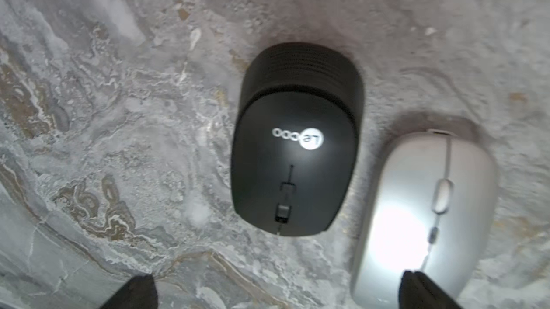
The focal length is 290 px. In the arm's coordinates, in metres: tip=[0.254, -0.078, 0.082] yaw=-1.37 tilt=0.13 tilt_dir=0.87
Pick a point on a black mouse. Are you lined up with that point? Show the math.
Black mouse: at (296, 140)
Going straight down, the gripper lands at: (284, 197)
Error right in the picture ≈ 0.005 m
Error up in the picture ≈ 0.029 m
Picture right, in the arm's axes = (cos(yaw), sin(yaw)) = (cos(-1.37), sin(-1.37)) = (0.199, -0.980)
Picture up, in the arm's axes = (-sin(yaw), cos(yaw)) = (0.980, 0.199)
Move = error right × picture right + error up × picture up = 0.005 × (0.199, -0.980) + 0.029 × (0.980, 0.199) = (0.029, 0.001) m
Target = tip + move = (0.254, -0.078) + (0.029, 0.001) = (0.283, -0.077) m
Length of the move = √(0.029² + 0.001²) = 0.029 m
Lined up (within 0.02 m)? 0.029 ≥ 0.02, so no
